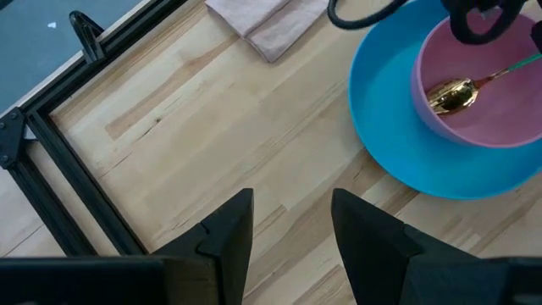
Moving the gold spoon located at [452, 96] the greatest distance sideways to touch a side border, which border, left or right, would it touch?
Left
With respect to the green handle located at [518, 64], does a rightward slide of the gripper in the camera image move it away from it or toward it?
Toward it
